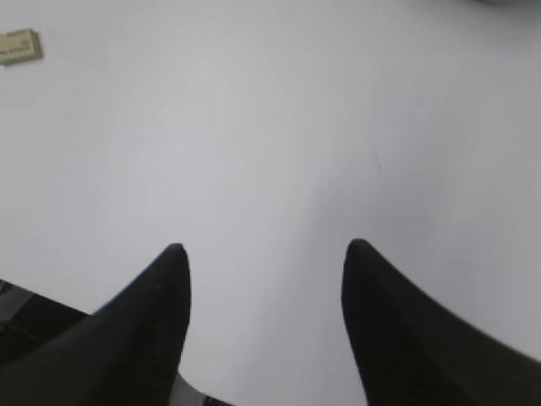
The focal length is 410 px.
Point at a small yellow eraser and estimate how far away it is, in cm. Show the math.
Pixel: (19, 46)
Edge pixels: (16, 31), (21, 61)
Apparent size = √((21 - 16)² + (61 - 31)²) = 30 px
Real size ≈ 2.4 cm
Depth = focal length · real size / apparent size = 410 · 2.4 / 30 = 32.8 cm
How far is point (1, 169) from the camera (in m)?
0.323
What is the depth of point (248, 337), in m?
0.330
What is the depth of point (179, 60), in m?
0.323
